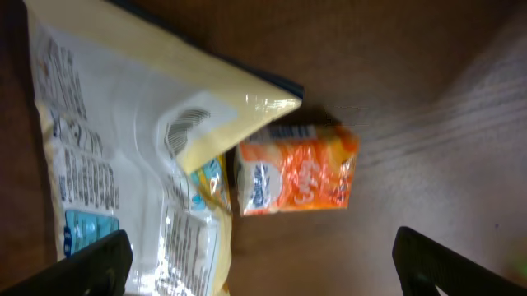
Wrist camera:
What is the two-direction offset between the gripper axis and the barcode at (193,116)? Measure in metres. Left by 0.03 metres, up by 0.04 metres
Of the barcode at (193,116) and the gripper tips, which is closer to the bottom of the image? The gripper tips
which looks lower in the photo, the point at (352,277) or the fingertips The point at (352,277)
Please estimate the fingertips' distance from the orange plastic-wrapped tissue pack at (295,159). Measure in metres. Approx. 0.07 metres
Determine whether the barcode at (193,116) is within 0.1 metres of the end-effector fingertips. Yes
